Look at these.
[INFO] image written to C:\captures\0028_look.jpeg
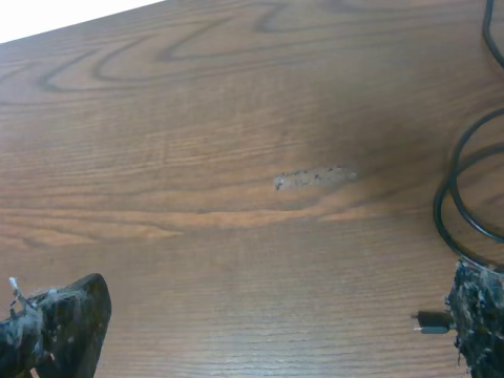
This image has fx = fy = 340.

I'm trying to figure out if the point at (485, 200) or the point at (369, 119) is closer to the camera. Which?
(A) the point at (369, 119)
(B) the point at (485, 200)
B
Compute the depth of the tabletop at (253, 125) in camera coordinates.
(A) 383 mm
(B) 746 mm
A
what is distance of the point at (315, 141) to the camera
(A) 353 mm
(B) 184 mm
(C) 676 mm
A
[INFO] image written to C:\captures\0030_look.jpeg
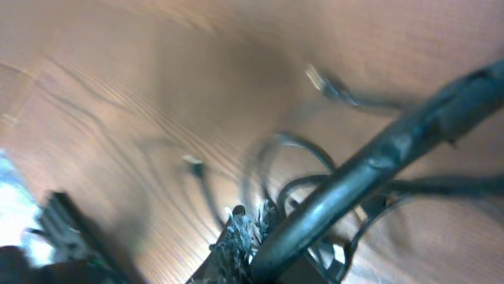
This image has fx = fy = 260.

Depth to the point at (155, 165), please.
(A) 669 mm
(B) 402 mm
B
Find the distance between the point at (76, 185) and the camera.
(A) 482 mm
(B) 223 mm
A
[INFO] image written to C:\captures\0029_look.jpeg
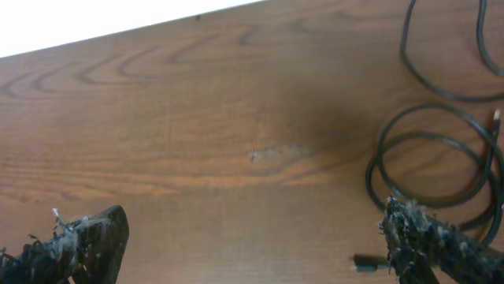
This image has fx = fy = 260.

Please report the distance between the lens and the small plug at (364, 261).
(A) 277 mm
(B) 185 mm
A
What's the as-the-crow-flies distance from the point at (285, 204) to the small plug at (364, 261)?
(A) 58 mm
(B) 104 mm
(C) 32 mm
B
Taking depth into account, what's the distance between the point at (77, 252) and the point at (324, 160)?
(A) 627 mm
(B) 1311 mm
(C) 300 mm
C
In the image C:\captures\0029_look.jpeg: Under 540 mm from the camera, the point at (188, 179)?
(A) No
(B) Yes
B
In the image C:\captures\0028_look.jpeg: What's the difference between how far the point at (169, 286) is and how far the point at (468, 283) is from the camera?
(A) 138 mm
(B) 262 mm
B
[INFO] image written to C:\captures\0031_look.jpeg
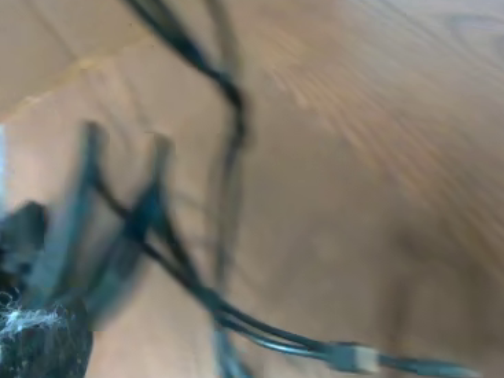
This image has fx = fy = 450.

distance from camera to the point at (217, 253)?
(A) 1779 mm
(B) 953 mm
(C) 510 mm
C
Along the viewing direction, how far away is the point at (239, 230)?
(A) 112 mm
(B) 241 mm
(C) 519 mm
C
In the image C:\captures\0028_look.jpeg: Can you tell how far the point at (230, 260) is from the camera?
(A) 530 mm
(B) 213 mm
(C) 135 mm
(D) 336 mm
D
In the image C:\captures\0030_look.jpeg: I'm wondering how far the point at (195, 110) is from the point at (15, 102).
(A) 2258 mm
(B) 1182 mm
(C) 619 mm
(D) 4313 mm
C
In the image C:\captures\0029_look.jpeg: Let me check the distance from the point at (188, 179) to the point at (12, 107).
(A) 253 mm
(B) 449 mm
B
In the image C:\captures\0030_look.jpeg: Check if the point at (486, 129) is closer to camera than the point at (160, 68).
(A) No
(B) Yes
B
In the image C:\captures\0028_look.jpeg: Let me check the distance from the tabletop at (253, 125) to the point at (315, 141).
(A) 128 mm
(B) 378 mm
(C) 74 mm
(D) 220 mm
C
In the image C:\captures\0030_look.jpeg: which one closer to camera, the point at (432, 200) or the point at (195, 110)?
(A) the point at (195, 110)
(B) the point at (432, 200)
B
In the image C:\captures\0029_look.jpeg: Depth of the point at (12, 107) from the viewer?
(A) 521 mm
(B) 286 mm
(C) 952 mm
A
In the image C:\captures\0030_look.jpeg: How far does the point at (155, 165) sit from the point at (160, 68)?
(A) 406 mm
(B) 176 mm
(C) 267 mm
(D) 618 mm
B
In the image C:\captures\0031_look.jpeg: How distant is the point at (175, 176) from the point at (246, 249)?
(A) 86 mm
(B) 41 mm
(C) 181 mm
C
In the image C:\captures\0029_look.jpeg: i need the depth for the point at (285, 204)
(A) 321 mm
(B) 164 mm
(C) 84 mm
A
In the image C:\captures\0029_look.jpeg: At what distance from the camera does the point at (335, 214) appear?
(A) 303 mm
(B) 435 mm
A
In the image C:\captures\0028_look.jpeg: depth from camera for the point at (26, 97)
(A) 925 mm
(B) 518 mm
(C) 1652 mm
B
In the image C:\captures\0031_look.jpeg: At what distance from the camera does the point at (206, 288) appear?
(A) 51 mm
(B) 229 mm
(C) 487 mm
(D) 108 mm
C
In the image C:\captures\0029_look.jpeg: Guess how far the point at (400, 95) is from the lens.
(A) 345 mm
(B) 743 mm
A
